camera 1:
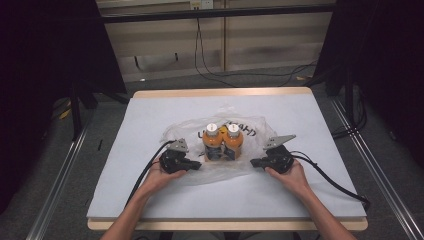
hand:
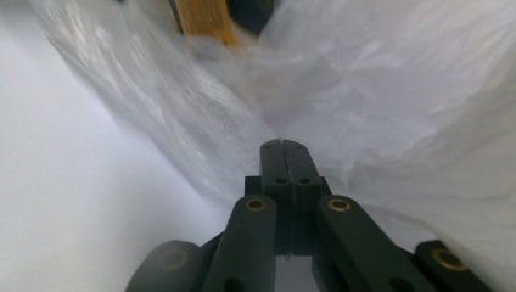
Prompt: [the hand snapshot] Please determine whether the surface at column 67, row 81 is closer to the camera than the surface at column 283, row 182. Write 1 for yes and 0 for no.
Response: 0

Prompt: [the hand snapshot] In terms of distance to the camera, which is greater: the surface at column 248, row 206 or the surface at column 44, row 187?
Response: The surface at column 44, row 187.

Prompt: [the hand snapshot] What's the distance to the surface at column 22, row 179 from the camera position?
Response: 13.8 cm.

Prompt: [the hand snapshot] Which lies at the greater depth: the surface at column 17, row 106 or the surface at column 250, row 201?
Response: The surface at column 17, row 106.

